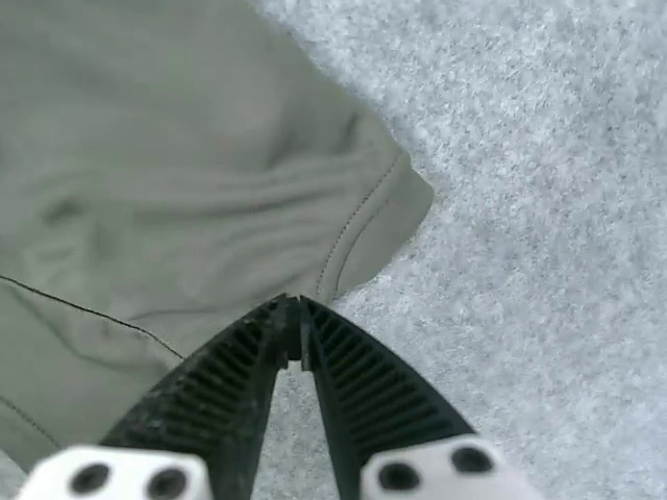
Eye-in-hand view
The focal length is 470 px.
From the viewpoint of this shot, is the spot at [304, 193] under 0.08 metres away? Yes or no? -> no
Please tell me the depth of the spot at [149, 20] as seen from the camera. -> about 0.165 metres
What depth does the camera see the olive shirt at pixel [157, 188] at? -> about 0.184 metres
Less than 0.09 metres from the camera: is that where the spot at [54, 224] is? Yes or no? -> no
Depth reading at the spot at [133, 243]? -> about 0.190 metres
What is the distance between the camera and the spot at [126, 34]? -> about 0.166 metres
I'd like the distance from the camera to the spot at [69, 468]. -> about 0.073 metres
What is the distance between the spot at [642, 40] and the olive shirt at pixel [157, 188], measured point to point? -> about 0.206 metres
